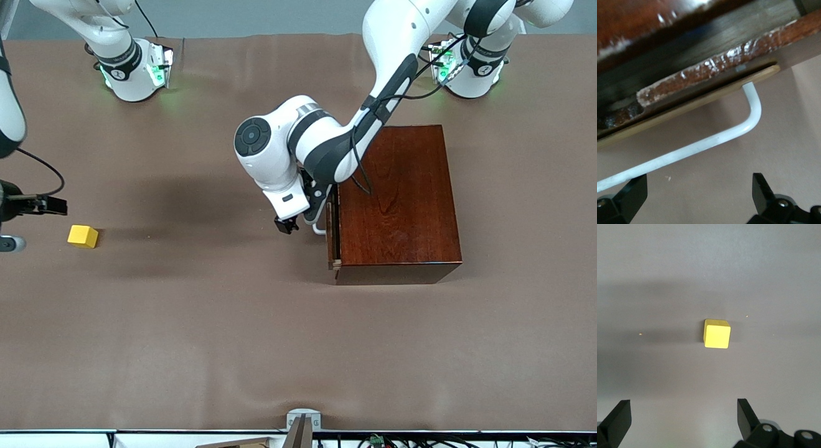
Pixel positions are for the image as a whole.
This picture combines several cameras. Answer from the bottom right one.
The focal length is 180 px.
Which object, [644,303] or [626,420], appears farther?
[644,303]

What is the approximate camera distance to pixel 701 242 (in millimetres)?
357

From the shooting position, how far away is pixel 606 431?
0.352 ft

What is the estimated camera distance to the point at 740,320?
0.423 metres

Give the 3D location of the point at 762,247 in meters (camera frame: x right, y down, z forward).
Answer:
(0.108, -0.178, 0.370)

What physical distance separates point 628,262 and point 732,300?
0.231 metres

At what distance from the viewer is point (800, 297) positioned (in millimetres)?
414

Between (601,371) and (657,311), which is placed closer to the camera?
(657,311)

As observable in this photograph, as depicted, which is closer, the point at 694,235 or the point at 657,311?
the point at 694,235

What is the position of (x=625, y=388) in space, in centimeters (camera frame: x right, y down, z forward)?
(-22.3, 13.9, 46.5)

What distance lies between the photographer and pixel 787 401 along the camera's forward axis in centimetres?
52.0

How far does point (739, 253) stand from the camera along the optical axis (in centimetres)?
37.0

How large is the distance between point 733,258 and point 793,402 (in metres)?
0.420

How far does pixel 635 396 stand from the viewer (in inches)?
18.77

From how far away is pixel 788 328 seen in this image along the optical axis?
0.439 metres

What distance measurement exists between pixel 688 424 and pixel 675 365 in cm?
20.1

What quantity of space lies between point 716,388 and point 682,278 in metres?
0.292
